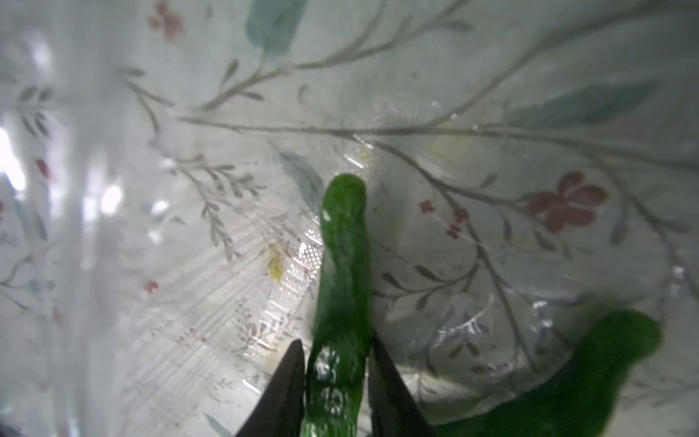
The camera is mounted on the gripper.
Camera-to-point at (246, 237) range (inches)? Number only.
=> 4
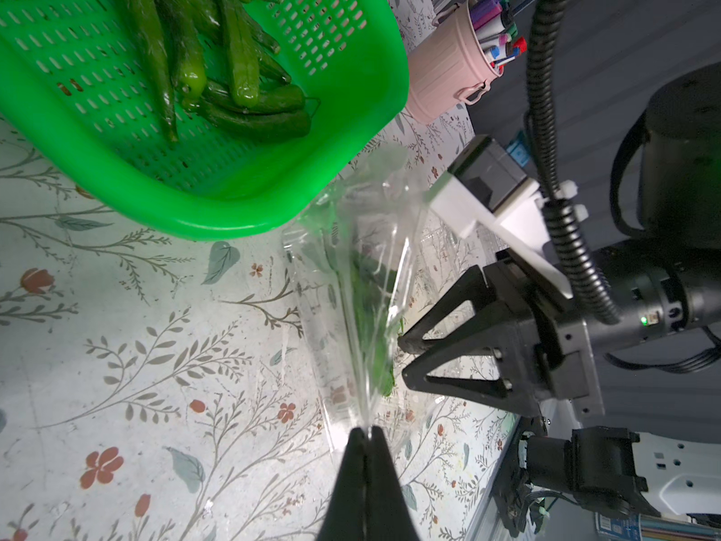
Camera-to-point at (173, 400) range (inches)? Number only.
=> 7
